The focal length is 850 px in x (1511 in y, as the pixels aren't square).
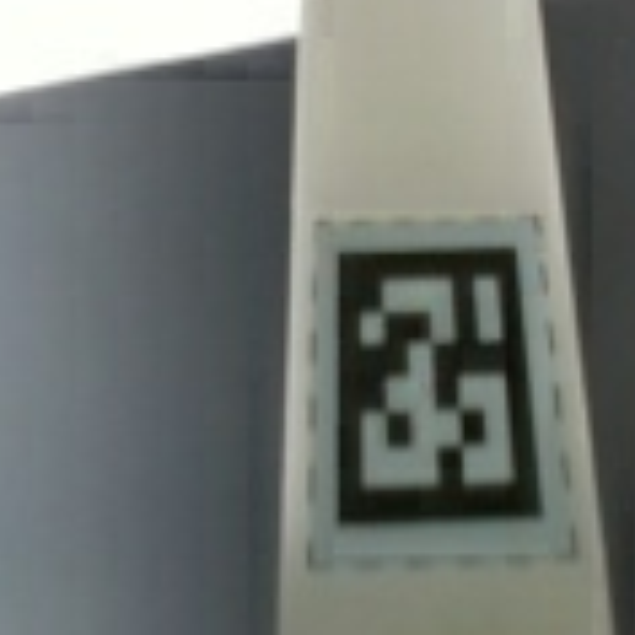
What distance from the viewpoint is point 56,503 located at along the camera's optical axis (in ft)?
1.19

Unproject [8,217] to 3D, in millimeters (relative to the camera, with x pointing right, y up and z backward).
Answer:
(-106, 19, -304)

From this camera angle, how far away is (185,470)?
351mm

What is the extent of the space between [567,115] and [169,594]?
8.44 inches

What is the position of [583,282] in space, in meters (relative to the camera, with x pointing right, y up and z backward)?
(0.095, 0.007, -0.298)

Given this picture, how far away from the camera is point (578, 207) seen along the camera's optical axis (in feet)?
0.94

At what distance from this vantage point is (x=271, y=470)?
13.70 inches

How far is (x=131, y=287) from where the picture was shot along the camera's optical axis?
12.33 inches

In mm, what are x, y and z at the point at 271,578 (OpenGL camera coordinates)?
(-20, -65, -377)

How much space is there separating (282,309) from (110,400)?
75mm

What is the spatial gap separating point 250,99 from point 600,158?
11.5cm

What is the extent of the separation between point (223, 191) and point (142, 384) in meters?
0.07

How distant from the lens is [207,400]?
0.33m

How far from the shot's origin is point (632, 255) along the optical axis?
29.1 centimetres

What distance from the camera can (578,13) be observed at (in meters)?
0.26

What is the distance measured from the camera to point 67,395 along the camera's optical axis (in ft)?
1.10

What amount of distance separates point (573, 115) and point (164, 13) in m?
0.13

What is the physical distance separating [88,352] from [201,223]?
59 mm
